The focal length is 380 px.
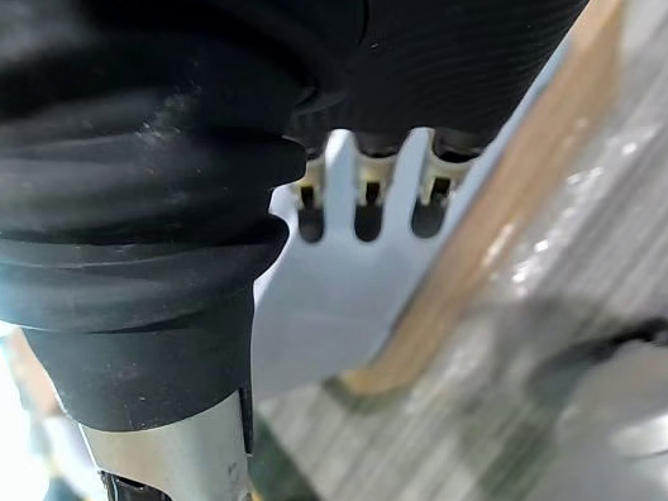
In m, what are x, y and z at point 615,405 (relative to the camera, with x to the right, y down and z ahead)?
(0.194, 0.107, 0.263)

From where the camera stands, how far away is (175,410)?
6.4 centimetres

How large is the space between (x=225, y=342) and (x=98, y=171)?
36mm

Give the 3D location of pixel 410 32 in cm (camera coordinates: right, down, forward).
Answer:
(1.3, -3.7, 7.0)

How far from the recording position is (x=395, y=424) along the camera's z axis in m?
0.624

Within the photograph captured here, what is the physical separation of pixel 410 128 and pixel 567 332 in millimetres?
527

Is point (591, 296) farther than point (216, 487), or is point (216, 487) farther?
point (591, 296)

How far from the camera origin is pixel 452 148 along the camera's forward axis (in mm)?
125

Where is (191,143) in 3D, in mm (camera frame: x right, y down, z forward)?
(-18, -13, 49)

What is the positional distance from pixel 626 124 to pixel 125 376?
2.110ft

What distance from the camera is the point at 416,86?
0.087 metres

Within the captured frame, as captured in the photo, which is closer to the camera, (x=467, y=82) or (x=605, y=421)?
(x=467, y=82)

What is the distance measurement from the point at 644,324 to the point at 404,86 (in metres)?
0.553

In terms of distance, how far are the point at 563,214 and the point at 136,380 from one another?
1.960ft

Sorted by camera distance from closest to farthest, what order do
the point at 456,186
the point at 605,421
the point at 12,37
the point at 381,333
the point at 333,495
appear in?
1. the point at 12,37
2. the point at 456,186
3. the point at 605,421
4. the point at 381,333
5. the point at 333,495

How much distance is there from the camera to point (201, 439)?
0.069 m

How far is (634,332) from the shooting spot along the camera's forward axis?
484mm

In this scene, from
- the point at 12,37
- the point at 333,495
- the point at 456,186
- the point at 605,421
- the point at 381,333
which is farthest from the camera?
the point at 333,495

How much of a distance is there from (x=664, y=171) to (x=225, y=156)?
0.616 meters

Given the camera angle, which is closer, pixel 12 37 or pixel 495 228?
pixel 12 37

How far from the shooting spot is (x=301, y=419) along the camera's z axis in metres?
0.721

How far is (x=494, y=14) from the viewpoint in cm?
6.8

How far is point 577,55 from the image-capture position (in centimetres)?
43.8
